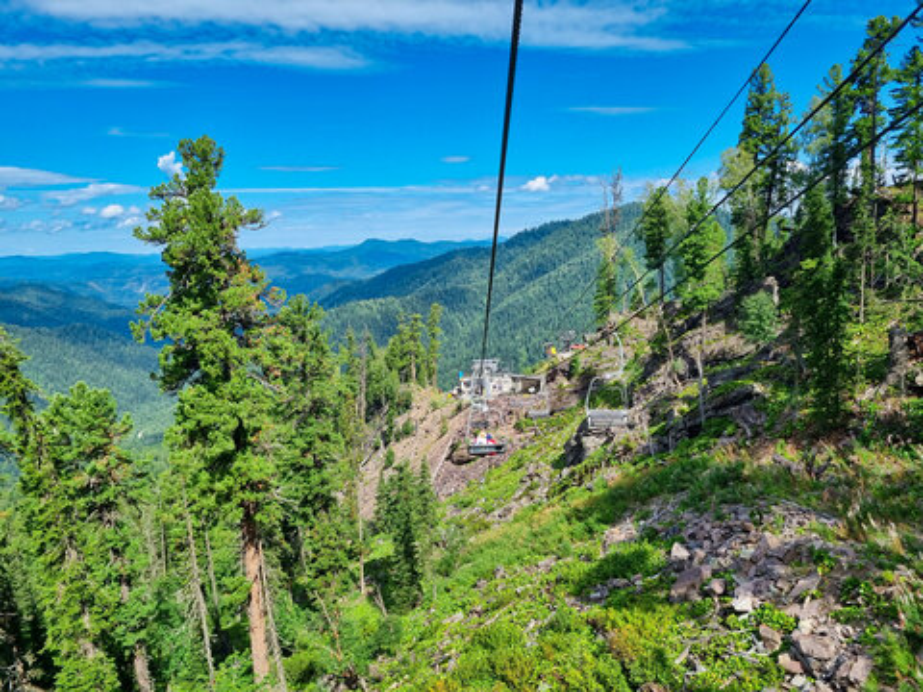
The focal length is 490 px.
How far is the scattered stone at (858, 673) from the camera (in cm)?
635.2
